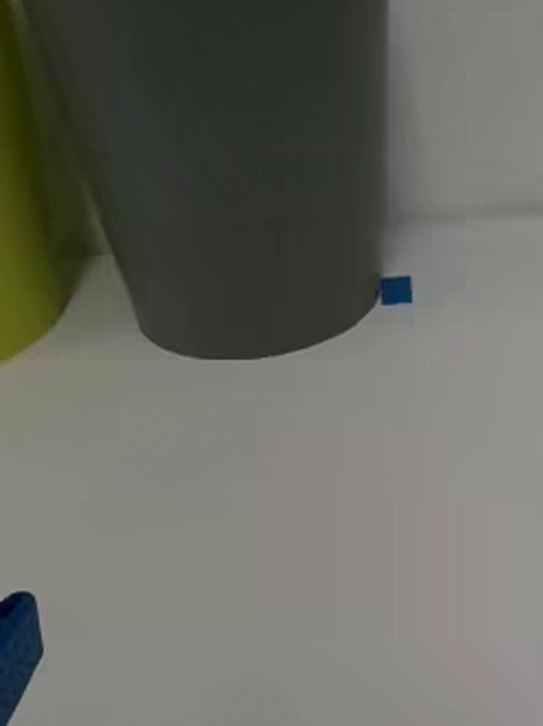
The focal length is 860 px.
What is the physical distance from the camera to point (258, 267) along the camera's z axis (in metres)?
0.46

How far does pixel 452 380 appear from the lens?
1.465 ft

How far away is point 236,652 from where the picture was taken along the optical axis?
1.025 ft

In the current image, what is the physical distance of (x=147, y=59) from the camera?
0.40 m

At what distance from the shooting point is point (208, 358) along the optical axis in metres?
0.50

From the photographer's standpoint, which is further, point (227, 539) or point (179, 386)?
point (179, 386)

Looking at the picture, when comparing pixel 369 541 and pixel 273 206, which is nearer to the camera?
pixel 369 541

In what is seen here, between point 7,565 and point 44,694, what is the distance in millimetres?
76

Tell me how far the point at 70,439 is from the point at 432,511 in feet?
0.63

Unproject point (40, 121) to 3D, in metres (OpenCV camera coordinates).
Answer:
(-0.152, -0.161, 0.584)

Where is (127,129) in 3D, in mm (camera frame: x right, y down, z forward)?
(-69, -113, 425)

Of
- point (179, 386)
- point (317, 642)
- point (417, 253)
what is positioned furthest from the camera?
point (417, 253)

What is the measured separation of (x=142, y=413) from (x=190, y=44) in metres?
0.19

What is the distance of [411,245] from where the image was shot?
60.2 centimetres

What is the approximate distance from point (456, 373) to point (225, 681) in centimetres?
21.5

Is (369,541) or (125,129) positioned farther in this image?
(125,129)

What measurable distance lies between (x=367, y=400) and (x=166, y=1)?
21.0 cm

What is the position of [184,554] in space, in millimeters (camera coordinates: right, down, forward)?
(-36, 80, 361)

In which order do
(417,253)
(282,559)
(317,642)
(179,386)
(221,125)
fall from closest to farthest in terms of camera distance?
(317,642), (282,559), (221,125), (179,386), (417,253)

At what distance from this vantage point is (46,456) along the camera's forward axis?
439 mm

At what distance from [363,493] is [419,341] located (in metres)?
0.14

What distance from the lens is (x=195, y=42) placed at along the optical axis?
391 millimetres

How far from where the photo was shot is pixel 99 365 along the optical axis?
1.681 ft
